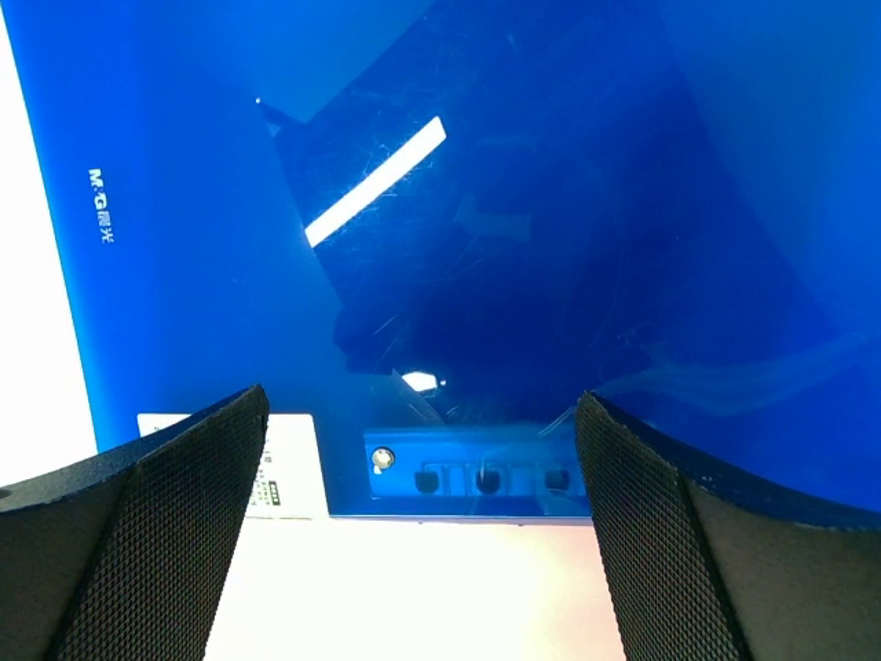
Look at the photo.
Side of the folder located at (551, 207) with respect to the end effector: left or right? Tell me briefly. From what I can see, right.
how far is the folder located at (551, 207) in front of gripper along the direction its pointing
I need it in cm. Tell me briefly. 5.4 cm in the pointing direction.
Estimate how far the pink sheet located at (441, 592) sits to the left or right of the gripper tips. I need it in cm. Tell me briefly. About 0.7 cm right.
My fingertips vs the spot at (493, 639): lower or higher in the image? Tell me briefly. The fingertips are higher in the image.
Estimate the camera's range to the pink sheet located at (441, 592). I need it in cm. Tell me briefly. Depth: 22.2 cm.
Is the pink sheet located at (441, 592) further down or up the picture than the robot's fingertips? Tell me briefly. In the picture, the pink sheet located at (441, 592) appears further down.
